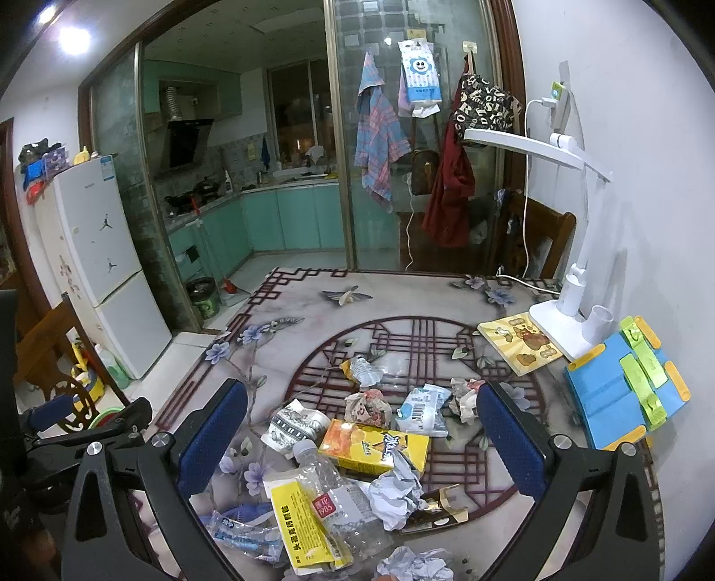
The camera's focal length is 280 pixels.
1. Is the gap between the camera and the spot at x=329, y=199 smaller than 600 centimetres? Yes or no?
Yes
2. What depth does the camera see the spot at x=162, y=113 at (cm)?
From where the picture was taken, the spot at x=162, y=113 is about 160.1 centimetres away.
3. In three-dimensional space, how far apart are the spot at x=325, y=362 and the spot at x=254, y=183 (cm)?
The Euclidean distance from the spot at x=325, y=362 to the spot at x=254, y=183 measures 313.8 centimetres.
